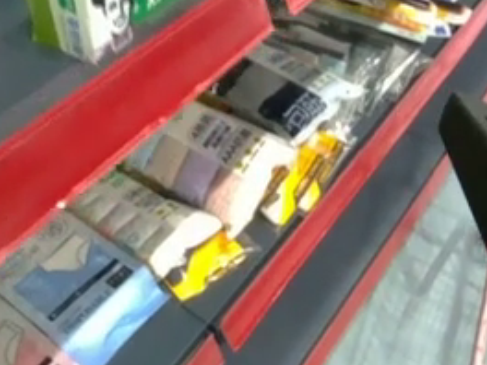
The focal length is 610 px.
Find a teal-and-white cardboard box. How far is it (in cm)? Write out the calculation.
Location: (87, 294)
Edges: (40, 328), (115, 245)
Span in pixels = sqrt((115 - 40)^2 + (328 - 245)^2) = 112 px
Real span: about 11.5 cm
Distance = focal length * real span / span in pixels = 610 * 11.5 / 112 = 62.6 cm
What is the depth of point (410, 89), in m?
0.887
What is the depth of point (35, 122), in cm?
24.6
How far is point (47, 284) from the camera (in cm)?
61.6
